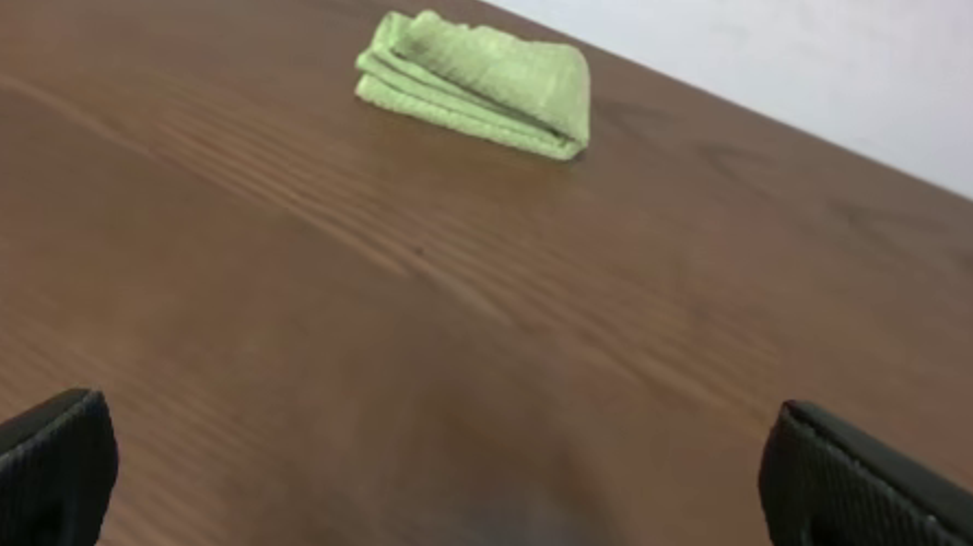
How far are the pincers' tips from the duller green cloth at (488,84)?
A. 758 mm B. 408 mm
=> B
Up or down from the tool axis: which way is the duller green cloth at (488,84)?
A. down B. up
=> A
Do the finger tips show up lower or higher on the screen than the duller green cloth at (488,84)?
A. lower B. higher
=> A
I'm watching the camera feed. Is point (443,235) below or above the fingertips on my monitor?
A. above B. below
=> A
